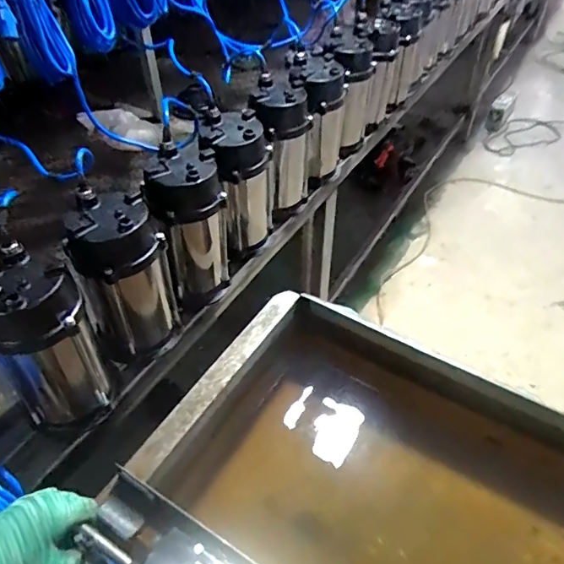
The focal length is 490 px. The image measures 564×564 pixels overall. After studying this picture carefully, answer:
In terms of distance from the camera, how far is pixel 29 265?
59.2cm

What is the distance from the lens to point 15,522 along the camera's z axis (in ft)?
1.617

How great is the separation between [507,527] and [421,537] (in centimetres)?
13.1

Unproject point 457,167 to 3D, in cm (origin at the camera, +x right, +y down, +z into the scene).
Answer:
(91.5, -59.6, 255.8)

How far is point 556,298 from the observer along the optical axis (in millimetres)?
1817

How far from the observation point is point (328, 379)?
0.945 m

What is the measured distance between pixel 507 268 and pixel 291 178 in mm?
1252

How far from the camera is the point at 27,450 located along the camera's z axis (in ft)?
2.255

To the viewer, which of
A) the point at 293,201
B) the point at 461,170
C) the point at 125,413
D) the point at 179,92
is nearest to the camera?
the point at 125,413

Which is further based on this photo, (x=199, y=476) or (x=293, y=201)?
(x=293, y=201)

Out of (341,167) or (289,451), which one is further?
(341,167)

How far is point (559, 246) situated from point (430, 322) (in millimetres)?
676

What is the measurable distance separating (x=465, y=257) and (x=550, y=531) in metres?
1.321

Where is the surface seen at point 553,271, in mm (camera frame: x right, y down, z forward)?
(1057, -40, 1897)

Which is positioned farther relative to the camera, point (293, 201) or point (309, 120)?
point (293, 201)

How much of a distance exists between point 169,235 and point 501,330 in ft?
4.721

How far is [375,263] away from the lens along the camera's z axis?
2.024 metres

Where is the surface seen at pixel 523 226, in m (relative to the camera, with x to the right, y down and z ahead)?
(1.040, -0.237, 2.101)

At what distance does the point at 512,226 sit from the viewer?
6.905 ft

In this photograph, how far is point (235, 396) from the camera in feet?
2.825

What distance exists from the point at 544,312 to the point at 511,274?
0.193 m

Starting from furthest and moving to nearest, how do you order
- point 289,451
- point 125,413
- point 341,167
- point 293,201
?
1. point 341,167
2. point 293,201
3. point 289,451
4. point 125,413

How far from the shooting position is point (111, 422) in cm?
77.5
